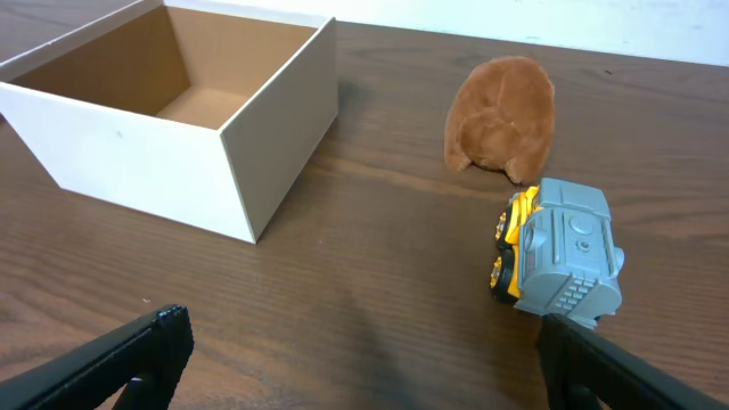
(1) Do you know how wide the orange toy seen at (499, 125) is?
A) 3.2 inches B) 1.7 inches
Solution: A) 3.2 inches
(2) From the camera's point of view, is the toy truck seen at (558, 265) or the orange toy seen at (499, 125) farther away?
A) the orange toy B) the toy truck
Solution: A) the orange toy
(3) How far is the toy truck seen at (558, 265) from the orange toy seen at (499, 125)?
A) 5.7 inches B) 10.4 inches
Solution: A) 5.7 inches
